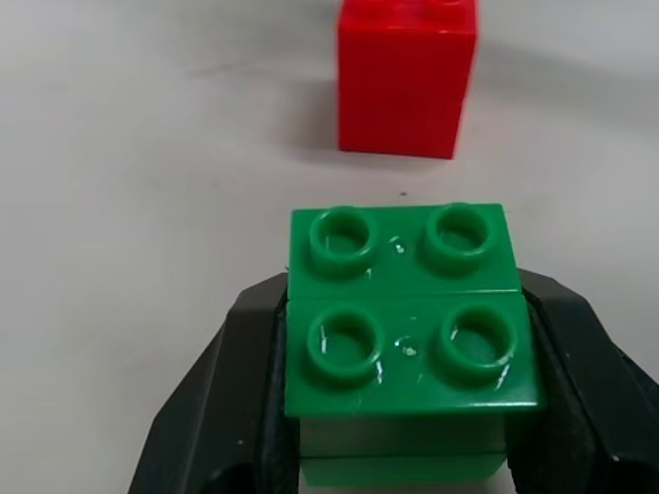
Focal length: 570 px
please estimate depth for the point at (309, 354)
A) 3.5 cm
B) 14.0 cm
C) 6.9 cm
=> C
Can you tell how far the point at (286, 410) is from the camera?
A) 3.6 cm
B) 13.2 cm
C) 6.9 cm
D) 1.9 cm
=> C
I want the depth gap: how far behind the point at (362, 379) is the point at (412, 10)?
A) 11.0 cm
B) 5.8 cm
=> B
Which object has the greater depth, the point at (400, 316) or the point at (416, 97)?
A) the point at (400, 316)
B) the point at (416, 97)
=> B
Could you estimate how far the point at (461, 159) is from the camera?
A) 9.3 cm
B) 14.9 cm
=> B
